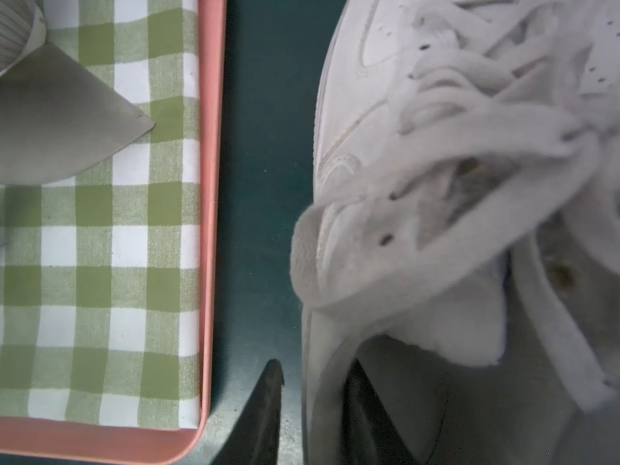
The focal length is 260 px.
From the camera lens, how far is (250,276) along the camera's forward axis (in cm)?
17.0

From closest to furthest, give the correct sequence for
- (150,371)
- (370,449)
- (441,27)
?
(370,449), (441,27), (150,371)

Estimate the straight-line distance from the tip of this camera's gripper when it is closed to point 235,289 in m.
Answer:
0.089

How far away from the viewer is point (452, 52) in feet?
0.295

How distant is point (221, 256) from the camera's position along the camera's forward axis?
0.170 meters

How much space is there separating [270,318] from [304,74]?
5.88 inches

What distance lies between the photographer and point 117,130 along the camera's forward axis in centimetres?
15.6

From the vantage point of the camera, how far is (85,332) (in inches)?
6.22

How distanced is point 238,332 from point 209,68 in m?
0.157

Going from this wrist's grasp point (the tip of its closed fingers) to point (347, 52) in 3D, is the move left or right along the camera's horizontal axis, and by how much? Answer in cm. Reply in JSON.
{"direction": "right", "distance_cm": 1.8}

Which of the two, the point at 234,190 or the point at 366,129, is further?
the point at 234,190

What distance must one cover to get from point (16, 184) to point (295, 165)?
178 mm

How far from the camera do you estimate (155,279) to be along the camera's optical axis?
155 mm

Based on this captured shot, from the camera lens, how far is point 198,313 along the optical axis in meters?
0.157

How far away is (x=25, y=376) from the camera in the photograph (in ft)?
0.526

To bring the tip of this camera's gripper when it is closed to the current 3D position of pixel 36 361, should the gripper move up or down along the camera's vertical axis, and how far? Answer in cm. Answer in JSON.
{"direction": "down", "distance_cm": 2.6}

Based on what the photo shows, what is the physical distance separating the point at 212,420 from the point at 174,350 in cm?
5.4

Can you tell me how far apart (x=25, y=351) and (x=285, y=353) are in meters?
0.165

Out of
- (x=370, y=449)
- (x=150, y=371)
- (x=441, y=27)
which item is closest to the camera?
(x=370, y=449)

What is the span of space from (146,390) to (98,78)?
0.179m

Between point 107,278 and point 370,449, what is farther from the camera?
point 107,278

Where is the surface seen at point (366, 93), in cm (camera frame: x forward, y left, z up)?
(10.6, -2.3, 5.3)

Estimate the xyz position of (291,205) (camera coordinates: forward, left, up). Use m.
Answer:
(0.169, 0.012, 0.016)

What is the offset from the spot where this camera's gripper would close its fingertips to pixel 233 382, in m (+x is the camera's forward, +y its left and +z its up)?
(0.074, 0.048, -0.042)

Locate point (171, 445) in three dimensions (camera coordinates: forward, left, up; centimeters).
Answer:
(16.3, 8.7, -12.5)

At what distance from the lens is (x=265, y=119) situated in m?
0.169

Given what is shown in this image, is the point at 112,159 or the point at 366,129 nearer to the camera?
the point at 366,129
